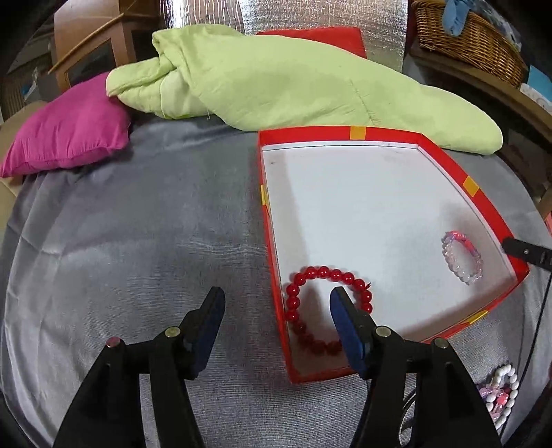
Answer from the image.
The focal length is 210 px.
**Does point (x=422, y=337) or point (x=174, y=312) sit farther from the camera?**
Point (x=174, y=312)

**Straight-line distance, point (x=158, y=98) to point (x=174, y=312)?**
~13.1 inches

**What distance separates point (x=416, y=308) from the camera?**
~5.0 inches

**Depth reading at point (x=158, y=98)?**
~10.2 inches

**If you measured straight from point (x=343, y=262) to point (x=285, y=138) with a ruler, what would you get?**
~7.4 inches

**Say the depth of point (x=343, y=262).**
~6.1 inches

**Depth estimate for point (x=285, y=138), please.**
~10.3 inches

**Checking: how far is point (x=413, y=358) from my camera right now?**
~2.4 inches

